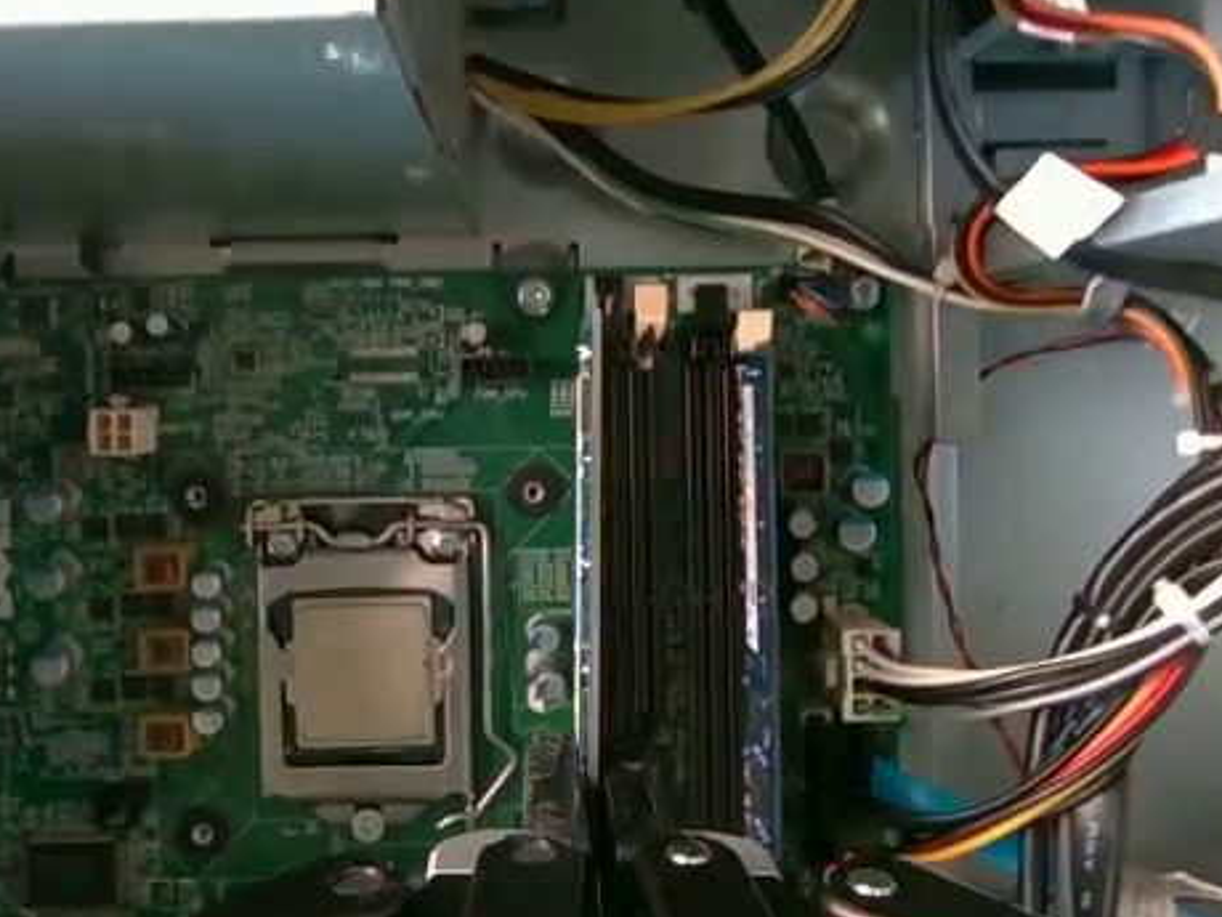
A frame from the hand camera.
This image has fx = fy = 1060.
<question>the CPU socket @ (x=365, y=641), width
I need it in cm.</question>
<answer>about 4.6 cm</answer>
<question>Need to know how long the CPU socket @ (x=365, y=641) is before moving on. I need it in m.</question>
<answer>about 0.066 m</answer>
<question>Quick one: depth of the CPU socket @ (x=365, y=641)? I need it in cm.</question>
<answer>about 22.8 cm</answer>
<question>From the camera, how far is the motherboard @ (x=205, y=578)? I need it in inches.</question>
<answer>about 8.9 in</answer>
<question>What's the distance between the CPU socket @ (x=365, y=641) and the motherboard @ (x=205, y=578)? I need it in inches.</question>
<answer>about 1.5 in</answer>
